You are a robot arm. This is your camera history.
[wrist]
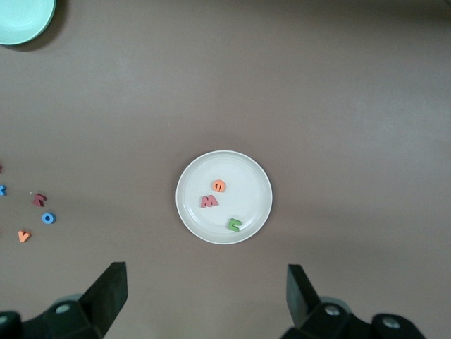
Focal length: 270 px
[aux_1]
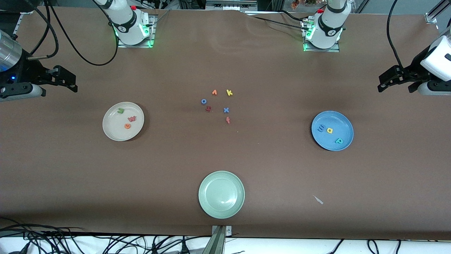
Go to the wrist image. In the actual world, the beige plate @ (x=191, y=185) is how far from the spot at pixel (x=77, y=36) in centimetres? 38.0 cm
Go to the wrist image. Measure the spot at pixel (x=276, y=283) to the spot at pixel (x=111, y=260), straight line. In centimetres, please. 37.8 cm
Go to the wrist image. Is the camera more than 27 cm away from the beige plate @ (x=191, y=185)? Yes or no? yes
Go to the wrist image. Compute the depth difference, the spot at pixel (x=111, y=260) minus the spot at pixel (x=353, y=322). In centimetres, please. 51.4 cm
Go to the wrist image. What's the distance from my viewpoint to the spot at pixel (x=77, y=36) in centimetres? 54.9 cm
